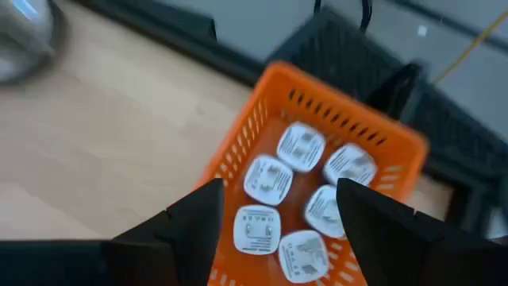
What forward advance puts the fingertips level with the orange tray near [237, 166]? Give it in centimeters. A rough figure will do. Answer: 8 centimeters
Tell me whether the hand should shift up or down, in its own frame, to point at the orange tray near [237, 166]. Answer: Down
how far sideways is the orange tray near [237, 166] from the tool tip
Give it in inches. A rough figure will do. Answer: Left: 1 inch
